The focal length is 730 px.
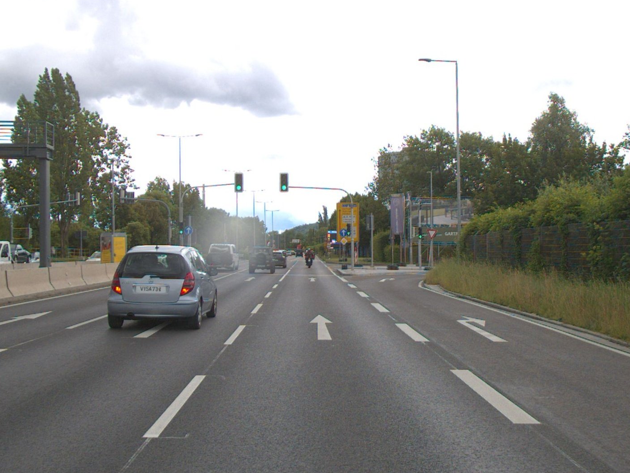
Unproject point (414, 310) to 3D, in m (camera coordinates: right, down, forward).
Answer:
(2.64, 1.87, 19.06)

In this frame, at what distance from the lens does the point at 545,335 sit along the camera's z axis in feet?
44.6

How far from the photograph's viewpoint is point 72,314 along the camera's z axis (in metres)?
17.3

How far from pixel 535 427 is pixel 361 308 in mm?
13512

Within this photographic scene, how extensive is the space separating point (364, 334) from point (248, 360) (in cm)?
374

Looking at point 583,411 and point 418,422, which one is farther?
point 583,411

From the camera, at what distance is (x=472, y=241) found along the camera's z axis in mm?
36131

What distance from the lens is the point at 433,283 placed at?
107 feet

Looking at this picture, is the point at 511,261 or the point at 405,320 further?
the point at 511,261

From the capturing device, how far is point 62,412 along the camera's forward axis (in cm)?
684

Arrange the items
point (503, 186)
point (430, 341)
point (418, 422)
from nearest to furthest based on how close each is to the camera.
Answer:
point (418, 422) → point (430, 341) → point (503, 186)

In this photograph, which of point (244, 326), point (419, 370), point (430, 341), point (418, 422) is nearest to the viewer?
point (418, 422)

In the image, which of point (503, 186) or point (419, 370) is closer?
point (419, 370)

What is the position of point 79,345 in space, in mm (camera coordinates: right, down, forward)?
(-3747, 1660, 11602)

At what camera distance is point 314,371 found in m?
9.41

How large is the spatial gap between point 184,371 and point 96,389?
58.4 inches

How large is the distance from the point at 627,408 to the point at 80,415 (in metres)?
5.33

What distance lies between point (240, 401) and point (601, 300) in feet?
35.5

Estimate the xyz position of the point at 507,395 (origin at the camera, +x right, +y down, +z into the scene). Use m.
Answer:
(2.10, 1.65, 7.86)

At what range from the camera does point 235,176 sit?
2035 inches

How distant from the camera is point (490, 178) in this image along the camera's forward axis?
77.2 meters

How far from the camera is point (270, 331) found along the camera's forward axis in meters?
14.2

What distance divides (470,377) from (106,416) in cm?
445
